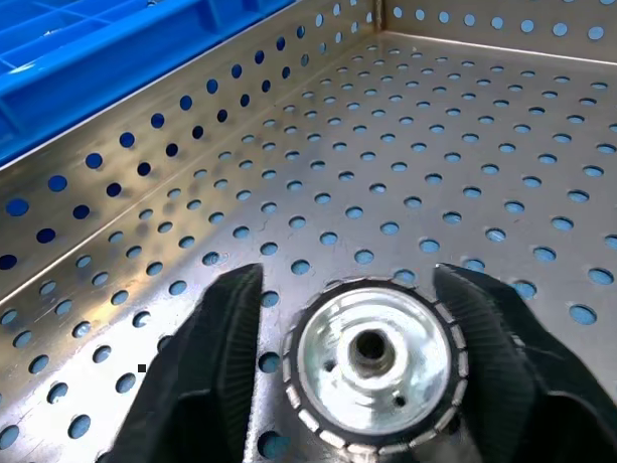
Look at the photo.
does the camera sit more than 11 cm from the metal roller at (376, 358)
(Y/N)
N
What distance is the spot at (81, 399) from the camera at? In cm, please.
I'd say 11.7 cm.
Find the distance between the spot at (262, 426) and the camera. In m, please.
0.097 m, roughly.
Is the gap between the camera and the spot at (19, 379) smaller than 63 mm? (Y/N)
N
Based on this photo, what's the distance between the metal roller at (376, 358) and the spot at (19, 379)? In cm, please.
Straight line: 11.6 cm.
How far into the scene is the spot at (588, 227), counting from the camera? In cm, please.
The spot at (588, 227) sits about 13.3 cm away.
